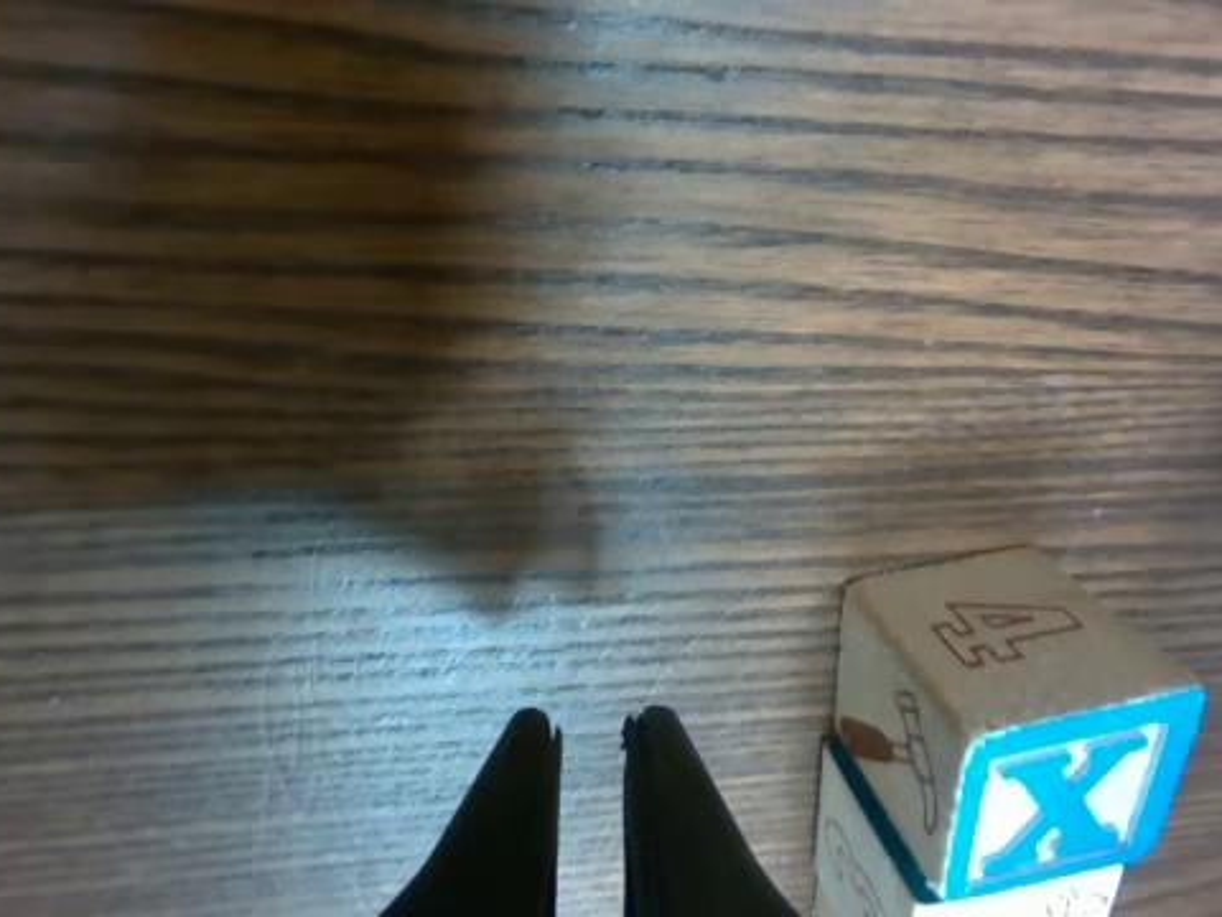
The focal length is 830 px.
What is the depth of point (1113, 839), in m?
0.101
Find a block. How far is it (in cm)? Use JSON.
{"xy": [1017, 714], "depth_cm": 9.2}
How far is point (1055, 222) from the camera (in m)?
0.096
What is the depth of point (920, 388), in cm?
10.3
